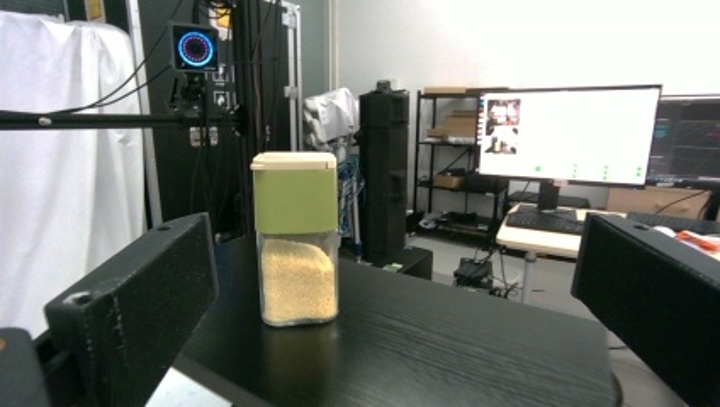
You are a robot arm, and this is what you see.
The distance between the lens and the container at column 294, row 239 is 0.3 m.
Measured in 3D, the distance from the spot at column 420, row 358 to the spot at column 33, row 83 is 1.8 m.
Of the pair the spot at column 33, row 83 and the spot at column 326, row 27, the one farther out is the spot at column 326, row 27.
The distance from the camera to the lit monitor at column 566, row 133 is 1.4 m.
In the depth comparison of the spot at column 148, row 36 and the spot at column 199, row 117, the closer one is the spot at column 199, row 117.
